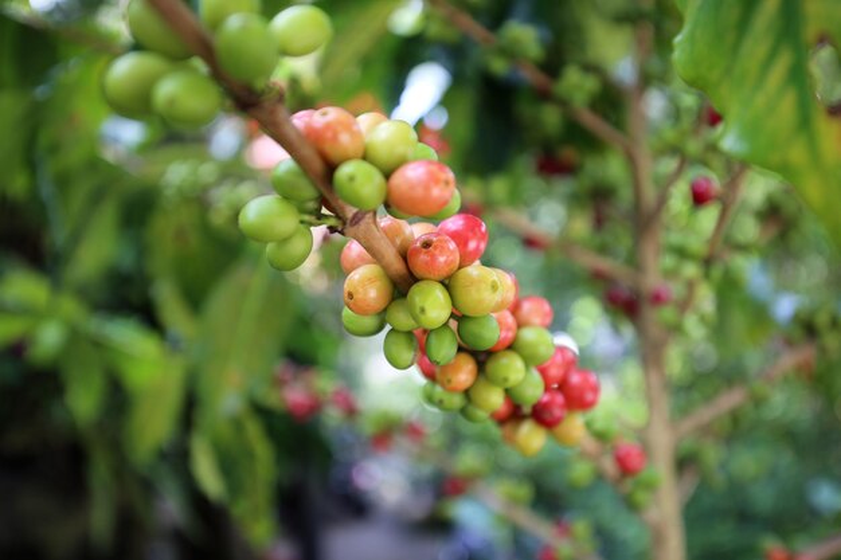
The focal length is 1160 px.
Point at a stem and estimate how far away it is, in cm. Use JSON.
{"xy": [567, 247], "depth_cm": 50.1}
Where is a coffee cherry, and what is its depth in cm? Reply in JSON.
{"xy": [246, 49], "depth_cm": 25.2}
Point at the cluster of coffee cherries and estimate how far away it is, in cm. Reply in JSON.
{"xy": [470, 332], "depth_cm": 30.0}
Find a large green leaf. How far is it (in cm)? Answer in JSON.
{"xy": [241, 337], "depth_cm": 56.5}
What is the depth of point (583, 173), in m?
0.56
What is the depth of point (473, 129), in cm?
53.1
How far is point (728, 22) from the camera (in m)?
0.31
